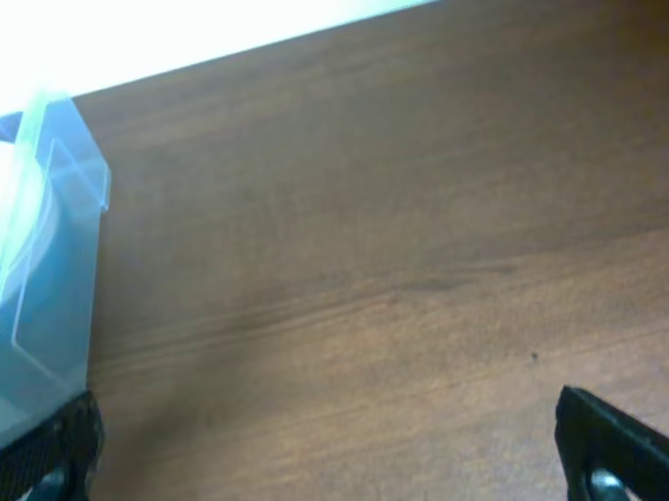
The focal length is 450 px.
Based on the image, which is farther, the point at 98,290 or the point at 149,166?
the point at 149,166

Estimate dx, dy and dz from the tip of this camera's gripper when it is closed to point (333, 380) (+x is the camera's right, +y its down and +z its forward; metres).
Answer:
(0.003, 0.059, 0.230)

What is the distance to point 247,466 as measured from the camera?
29.7 centimetres

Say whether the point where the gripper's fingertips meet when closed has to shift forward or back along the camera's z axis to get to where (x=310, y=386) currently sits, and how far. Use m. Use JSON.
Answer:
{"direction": "forward", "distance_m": 0.229}

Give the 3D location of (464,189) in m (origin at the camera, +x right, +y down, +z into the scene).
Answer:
(0.117, -0.055, 0.412)

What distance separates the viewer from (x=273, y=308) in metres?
0.364

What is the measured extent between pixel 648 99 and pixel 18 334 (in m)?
0.572

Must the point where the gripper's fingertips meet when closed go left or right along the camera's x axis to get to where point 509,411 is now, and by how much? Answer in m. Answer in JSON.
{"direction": "right", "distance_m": 0.118}

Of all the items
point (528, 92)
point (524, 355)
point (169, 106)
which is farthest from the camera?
point (169, 106)

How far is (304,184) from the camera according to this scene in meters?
0.441

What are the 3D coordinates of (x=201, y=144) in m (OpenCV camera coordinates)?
(-0.148, -0.118, 0.496)

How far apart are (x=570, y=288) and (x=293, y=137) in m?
0.301

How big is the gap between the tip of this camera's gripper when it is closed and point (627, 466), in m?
0.055

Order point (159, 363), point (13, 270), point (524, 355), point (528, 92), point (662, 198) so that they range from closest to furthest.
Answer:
point (13, 270), point (524, 355), point (159, 363), point (662, 198), point (528, 92)

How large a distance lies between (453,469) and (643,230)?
24.5cm

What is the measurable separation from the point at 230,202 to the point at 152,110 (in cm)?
20.4

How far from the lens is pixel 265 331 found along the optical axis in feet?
1.159

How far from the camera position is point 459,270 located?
364mm

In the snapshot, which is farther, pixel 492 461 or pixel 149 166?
pixel 149 166

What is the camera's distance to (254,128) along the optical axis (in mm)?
499

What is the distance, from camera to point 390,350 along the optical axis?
1.092ft

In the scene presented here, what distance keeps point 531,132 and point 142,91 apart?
1.528 ft

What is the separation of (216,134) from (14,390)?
1.078 ft

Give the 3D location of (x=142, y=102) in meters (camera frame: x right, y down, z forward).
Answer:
(-0.241, -0.187, 0.557)

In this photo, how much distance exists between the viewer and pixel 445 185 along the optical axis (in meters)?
0.418

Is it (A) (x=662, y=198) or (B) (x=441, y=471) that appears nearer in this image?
(B) (x=441, y=471)

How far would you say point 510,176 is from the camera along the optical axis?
416 mm
